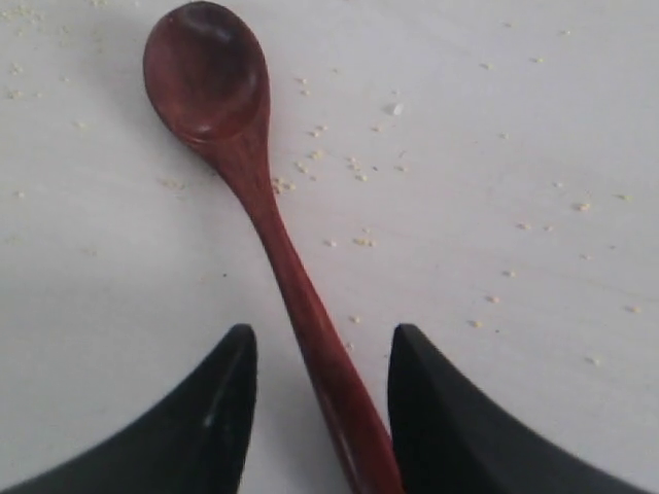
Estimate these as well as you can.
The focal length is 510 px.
The wooden spoon seen at (x=207, y=81): offset from the fingertips, in the hand frame in m? Leave out the unit. Positive means left and down and forward. -> +0.039, -0.057, +0.077
